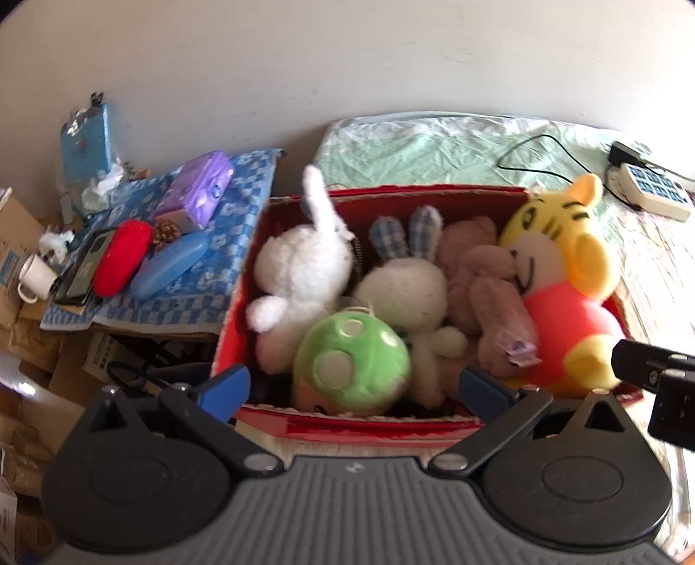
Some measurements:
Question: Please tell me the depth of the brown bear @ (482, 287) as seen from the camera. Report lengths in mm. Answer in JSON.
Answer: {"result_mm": 214}

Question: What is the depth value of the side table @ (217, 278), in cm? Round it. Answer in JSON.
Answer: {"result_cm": 42}

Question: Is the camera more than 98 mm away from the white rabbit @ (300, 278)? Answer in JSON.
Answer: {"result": true}

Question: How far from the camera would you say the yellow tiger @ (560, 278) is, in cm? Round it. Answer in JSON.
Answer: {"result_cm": 19}

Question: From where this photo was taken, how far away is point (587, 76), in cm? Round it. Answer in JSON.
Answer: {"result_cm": 42}

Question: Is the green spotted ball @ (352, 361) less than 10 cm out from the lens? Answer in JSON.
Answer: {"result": false}

